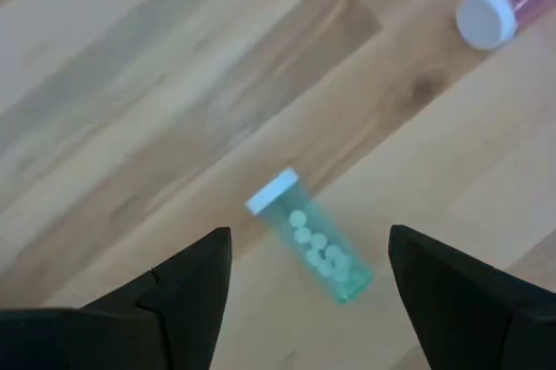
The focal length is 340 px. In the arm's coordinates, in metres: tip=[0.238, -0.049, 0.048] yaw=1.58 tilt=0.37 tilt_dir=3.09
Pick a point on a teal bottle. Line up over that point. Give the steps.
Teal bottle: at (310, 239)
Where the gripper would land: (297, 223)
Offset right in the image ≈ 0.007 m
Offset up in the image ≈ -0.008 m
Image right, in the arm's axes = (cos(yaw), sin(yaw)) = (cos(1.58), sin(1.58)) = (-0.009, 1.000)
Image up, in the arm's axes = (-sin(yaw), cos(yaw)) = (-1.000, -0.009)
Move = offset right × image right + offset up × image up = 0.007 × (-0.009, 1.000) + (-0.008) × (-1.000, -0.009) = (0.008, 0.007) m
Target = tip + move = (0.238, -0.049) + (0.008, 0.007) = (0.246, -0.042) m
Length of the move = √(0.008² + 0.007²) = 0.011 m
Lined up before moving (within 0.02 m)? 0.011 < 0.02, so yes
